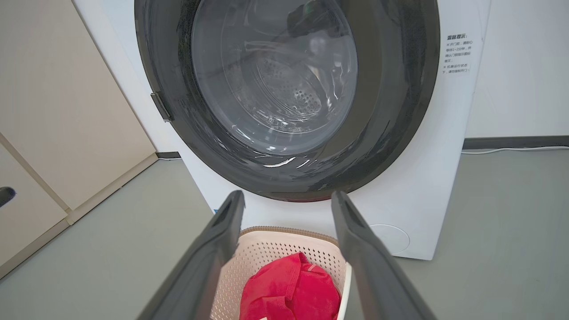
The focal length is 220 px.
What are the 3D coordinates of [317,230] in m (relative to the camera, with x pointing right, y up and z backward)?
(0.090, -0.185, -0.568)

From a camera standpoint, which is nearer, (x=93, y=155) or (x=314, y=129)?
(x=314, y=129)

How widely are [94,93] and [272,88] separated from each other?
1.125 m

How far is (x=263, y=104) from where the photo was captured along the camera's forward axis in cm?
42.7

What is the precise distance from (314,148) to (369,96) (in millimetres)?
136

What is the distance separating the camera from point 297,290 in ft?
1.526

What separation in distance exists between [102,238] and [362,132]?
109.1 centimetres

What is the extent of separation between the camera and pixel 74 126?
974 mm

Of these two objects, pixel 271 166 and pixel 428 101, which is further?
pixel 271 166

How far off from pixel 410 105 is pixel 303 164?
0.661 ft

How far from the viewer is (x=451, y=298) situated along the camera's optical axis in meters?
0.443

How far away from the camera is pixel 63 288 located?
2.317 ft

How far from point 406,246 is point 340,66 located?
1.430ft

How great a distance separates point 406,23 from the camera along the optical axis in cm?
23.2

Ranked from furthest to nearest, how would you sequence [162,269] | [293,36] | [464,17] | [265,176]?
[162,269]
[265,176]
[293,36]
[464,17]

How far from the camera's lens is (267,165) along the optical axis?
44.7cm

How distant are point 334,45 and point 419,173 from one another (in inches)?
10.02

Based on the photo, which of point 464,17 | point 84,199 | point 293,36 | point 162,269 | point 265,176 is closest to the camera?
point 464,17

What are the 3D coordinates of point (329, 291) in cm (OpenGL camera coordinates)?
(10.1, -28.7, -46.8)

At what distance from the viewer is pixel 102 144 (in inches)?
42.89

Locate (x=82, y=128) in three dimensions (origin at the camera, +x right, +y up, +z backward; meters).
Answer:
(-0.947, 0.149, -1.006)

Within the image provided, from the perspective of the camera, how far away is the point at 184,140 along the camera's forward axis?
476 millimetres

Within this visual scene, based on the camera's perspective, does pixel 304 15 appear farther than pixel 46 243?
No
